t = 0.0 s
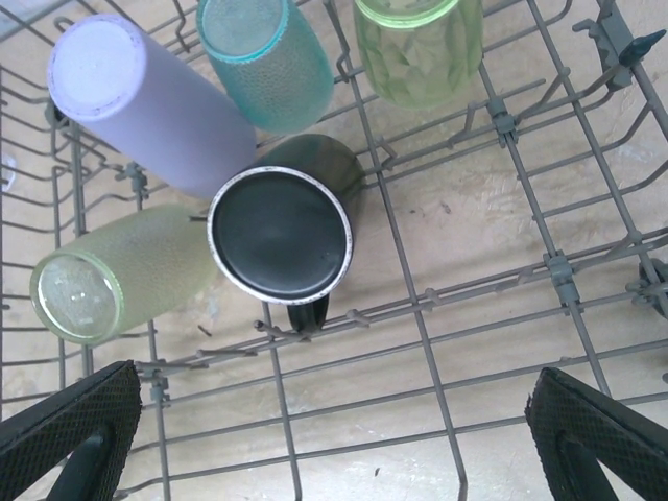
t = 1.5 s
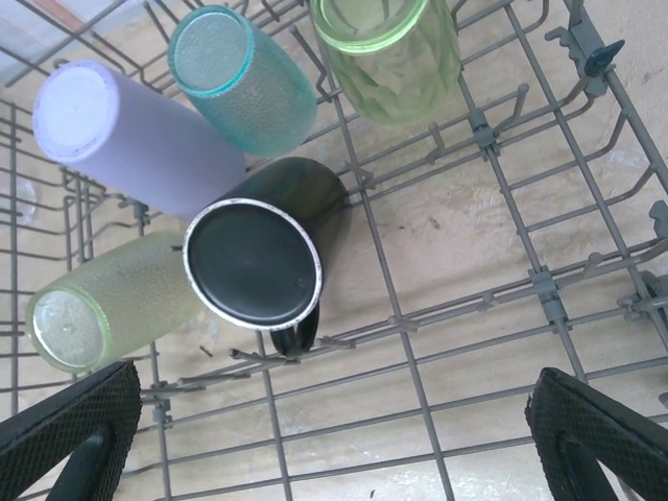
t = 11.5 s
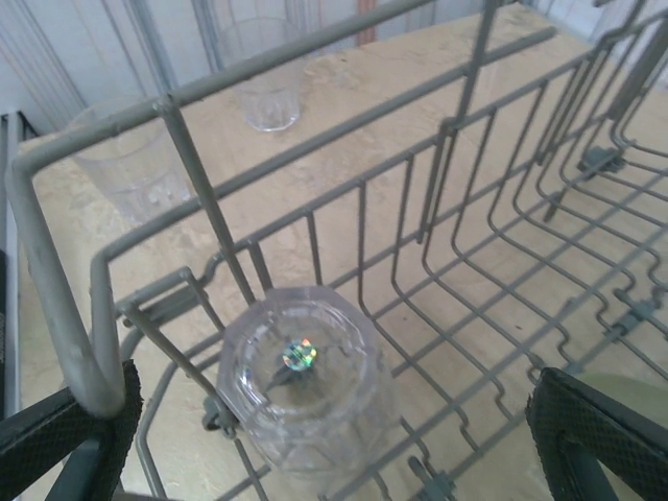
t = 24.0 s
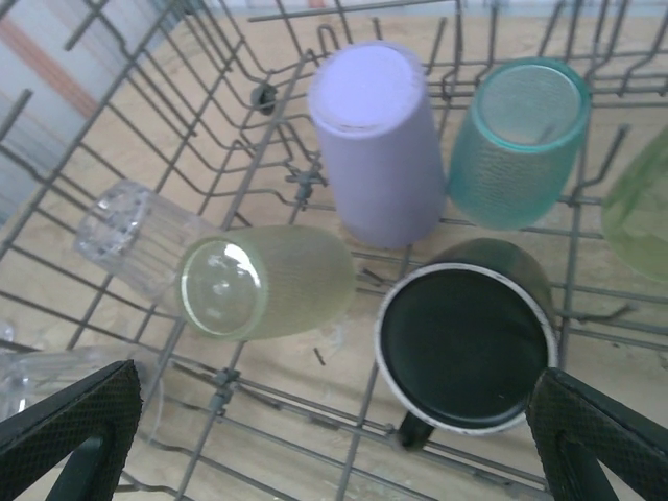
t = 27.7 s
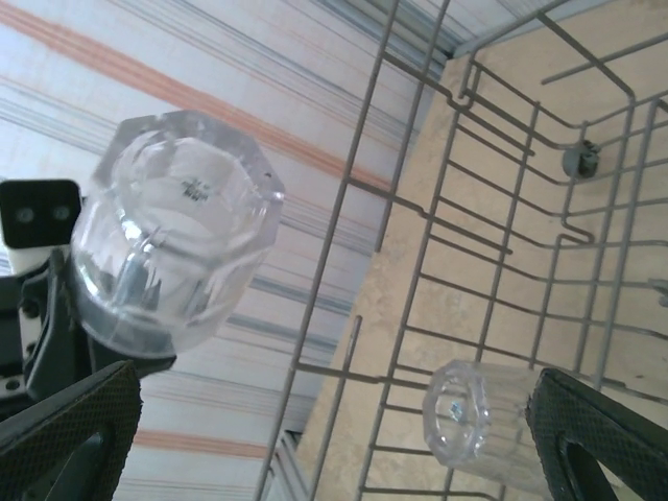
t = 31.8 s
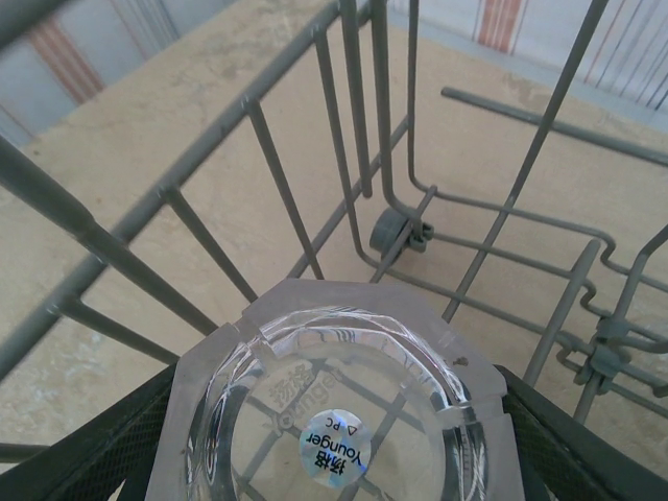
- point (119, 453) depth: 6.4 centimeters
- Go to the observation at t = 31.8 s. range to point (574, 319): 22.2 centimeters
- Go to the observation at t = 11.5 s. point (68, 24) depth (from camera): 45.5 centimeters
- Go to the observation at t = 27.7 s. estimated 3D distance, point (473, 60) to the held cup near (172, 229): 27.5 centimeters
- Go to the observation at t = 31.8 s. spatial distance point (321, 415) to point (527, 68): 35.7 centimeters
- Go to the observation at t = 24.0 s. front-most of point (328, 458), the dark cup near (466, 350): the dark cup near (466, 350)
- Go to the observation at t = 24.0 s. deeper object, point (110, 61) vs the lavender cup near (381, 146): point (110, 61)
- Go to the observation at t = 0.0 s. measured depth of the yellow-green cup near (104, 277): 23.0 centimeters
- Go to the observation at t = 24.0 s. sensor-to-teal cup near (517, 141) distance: 20.8 centimeters
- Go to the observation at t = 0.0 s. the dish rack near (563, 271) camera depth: 23.7 centimeters
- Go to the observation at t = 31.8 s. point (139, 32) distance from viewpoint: 43.8 centimeters
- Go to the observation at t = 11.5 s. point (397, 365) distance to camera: 29.8 centimeters
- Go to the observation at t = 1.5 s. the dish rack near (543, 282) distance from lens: 23.3 centimeters
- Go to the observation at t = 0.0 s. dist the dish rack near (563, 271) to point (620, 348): 6.9 centimeters
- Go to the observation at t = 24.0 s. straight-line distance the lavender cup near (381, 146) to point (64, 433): 17.6 centimeters
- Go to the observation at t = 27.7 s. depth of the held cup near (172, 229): 13.8 centimeters
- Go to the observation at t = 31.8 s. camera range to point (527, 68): 33.9 centimeters
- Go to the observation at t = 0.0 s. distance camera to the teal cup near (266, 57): 23.3 centimeters
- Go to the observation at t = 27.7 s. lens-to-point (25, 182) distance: 23.8 centimeters
